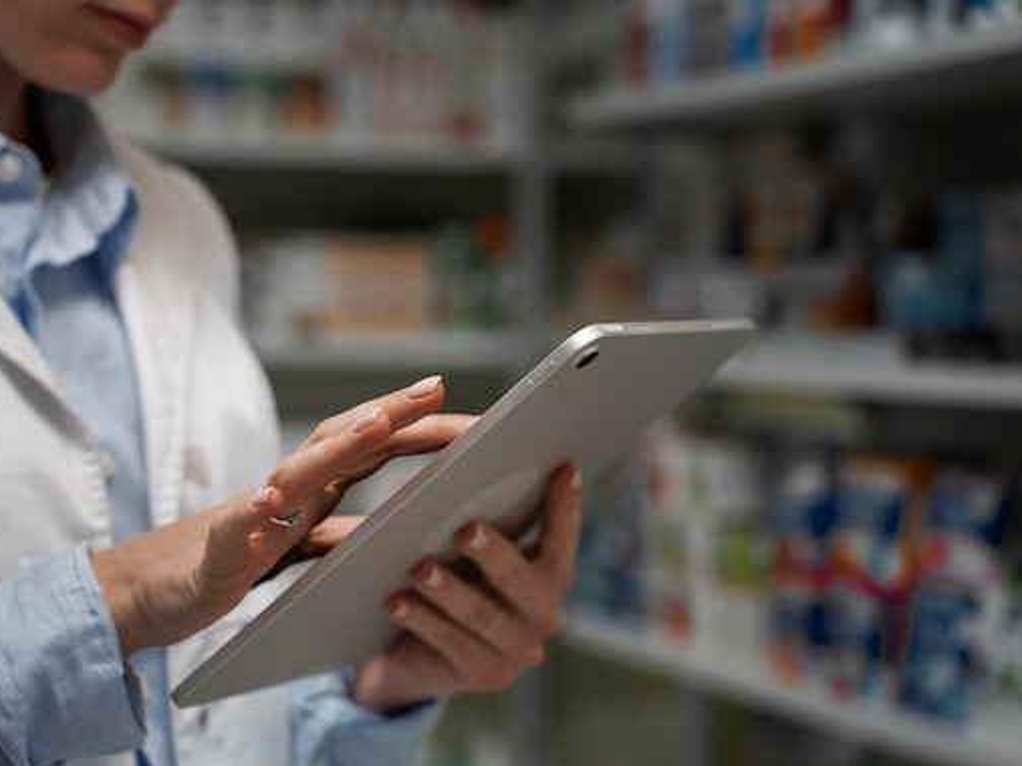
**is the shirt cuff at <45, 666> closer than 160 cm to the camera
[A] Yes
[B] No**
[A]

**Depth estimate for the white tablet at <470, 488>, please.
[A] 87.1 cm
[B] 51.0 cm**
[A]

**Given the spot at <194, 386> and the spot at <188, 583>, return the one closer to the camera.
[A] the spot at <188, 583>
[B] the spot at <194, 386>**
[A]

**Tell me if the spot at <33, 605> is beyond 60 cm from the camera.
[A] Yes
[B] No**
[A]

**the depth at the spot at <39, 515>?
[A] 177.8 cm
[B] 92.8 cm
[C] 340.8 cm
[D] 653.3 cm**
[B]

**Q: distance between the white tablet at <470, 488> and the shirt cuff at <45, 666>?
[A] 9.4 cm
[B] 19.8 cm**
[B]

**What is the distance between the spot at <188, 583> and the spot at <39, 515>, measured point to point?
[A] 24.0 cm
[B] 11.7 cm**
[B]

